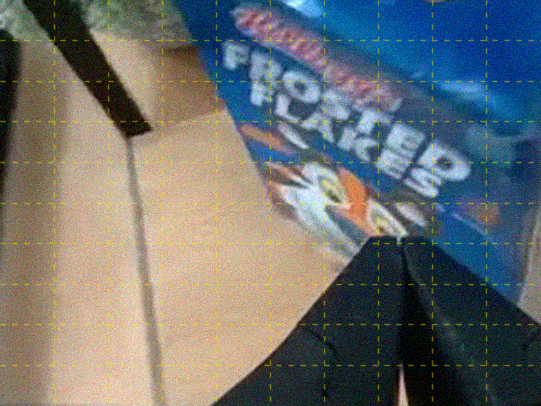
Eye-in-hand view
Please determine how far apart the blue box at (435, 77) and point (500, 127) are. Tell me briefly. 1.0 cm
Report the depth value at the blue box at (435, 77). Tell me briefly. Approximately 8.6 cm.
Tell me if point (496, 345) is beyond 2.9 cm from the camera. Yes
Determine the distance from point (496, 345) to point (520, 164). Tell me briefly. Just about 2.8 cm.
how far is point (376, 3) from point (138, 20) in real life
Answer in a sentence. The distance is about 17.8 cm.
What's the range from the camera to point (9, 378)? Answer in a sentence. That's 26.0 cm.
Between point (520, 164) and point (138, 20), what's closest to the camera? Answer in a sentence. Point (520, 164) sits closer.
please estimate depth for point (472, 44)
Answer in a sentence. I'd say 8.6 cm.
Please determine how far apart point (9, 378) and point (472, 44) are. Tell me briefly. roughly 22.3 cm
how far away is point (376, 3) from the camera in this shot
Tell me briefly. Depth: 9.2 cm.
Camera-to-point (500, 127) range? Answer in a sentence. The depth is 8.4 cm.
